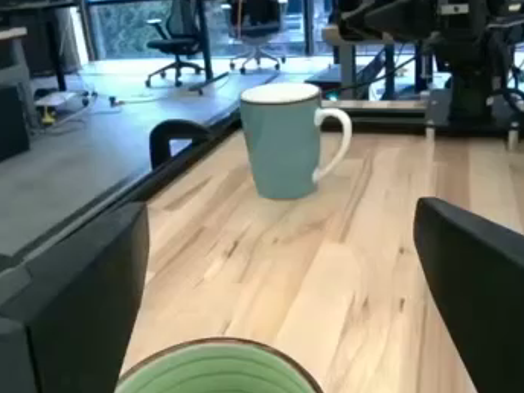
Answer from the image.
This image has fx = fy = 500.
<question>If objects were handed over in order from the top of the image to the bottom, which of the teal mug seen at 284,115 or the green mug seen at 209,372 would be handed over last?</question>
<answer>the green mug</answer>
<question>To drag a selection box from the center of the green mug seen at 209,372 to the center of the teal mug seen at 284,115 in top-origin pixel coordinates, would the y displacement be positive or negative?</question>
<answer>negative</answer>
